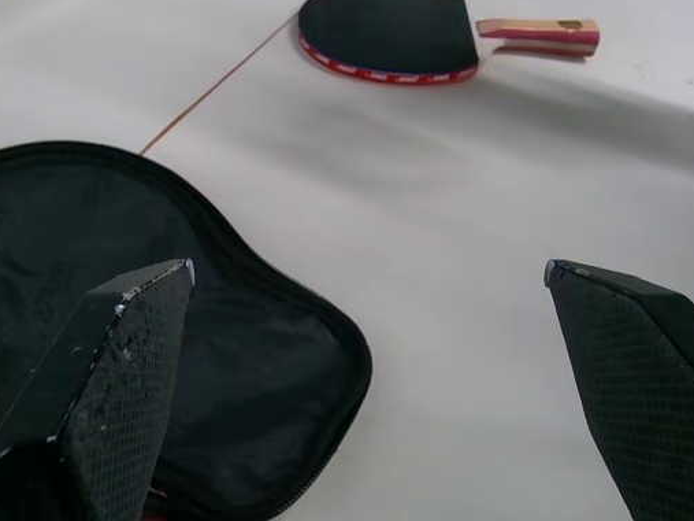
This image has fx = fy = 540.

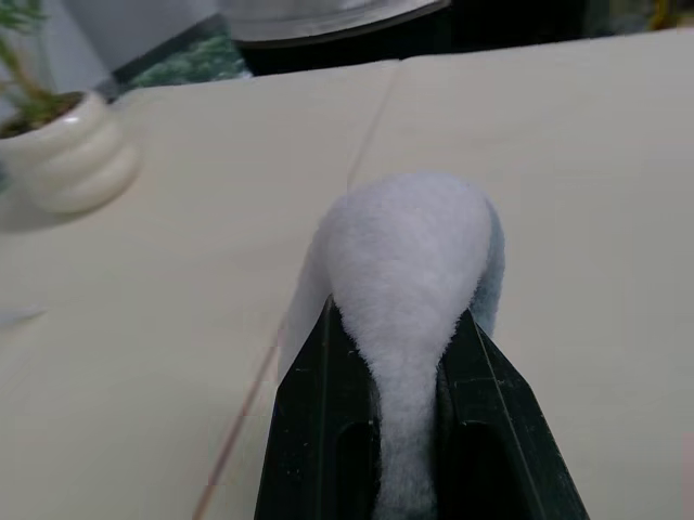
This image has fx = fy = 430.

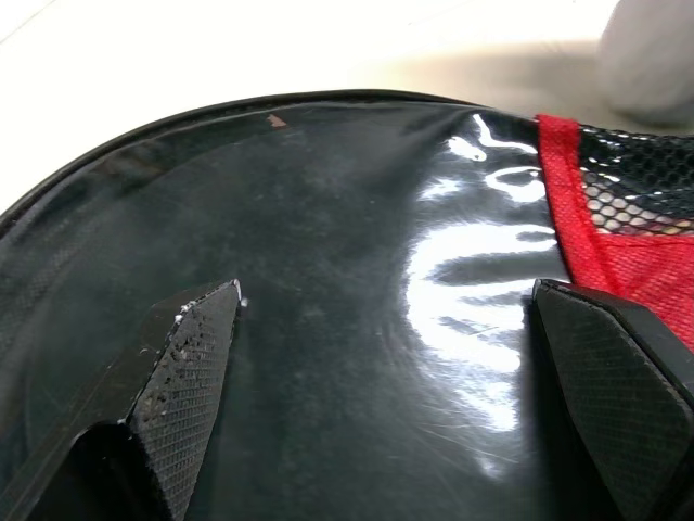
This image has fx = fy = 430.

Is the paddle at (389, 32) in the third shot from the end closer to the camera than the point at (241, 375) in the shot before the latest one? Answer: no
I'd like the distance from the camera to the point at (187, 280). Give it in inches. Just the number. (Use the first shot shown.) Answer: 4.0
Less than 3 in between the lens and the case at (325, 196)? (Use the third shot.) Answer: no
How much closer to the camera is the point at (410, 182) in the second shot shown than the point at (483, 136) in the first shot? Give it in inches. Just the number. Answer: 11.7
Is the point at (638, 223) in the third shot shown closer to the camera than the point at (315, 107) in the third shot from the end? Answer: yes
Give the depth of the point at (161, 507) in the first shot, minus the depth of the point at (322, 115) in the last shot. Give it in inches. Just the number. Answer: 2.4
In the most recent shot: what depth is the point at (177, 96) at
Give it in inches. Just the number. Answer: 6.9
